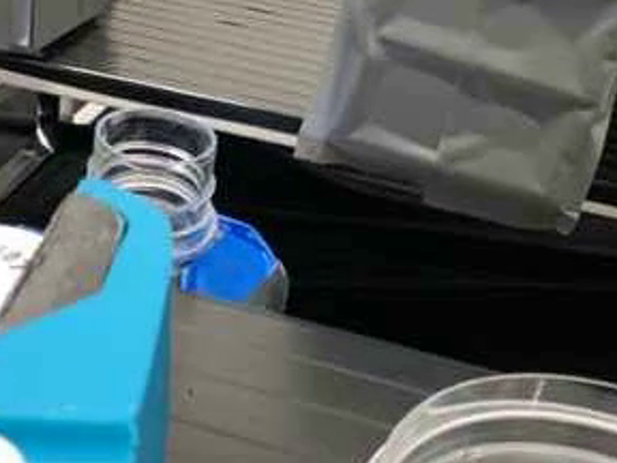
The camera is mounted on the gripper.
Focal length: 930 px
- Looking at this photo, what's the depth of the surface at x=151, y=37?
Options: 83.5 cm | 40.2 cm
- 40.2 cm
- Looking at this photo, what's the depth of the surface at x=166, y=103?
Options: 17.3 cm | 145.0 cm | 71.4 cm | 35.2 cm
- 35.2 cm
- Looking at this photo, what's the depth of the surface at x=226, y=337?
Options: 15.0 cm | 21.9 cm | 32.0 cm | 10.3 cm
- 21.9 cm
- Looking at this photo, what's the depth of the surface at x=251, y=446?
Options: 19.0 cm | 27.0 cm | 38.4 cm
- 19.0 cm
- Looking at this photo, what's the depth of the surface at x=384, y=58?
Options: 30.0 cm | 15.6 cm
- 30.0 cm
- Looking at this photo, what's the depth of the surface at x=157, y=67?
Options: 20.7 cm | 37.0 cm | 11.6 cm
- 37.0 cm
